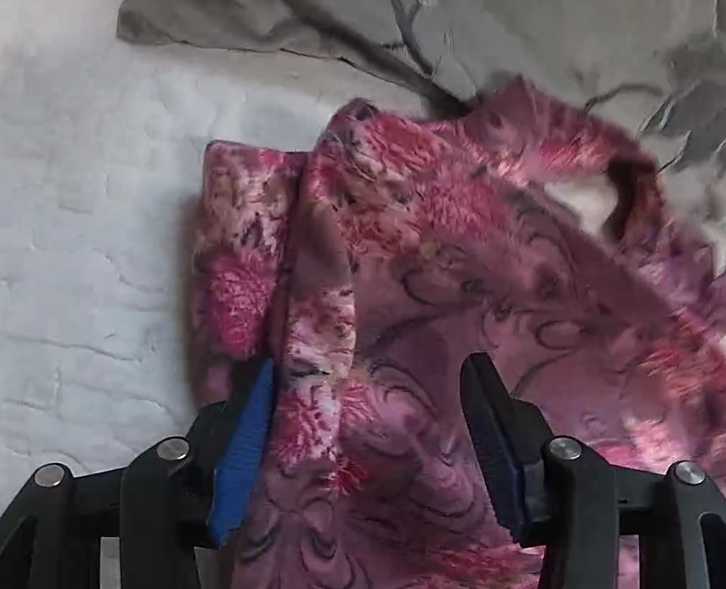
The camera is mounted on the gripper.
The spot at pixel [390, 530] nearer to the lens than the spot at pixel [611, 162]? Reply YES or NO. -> YES
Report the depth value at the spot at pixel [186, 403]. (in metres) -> 0.129
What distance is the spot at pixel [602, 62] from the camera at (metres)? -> 0.180
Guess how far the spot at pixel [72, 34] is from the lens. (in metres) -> 0.131
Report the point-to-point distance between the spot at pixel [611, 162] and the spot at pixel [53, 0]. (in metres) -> 0.293
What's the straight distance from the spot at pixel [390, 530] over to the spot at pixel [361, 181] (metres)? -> 0.105
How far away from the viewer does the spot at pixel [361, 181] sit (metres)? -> 0.132
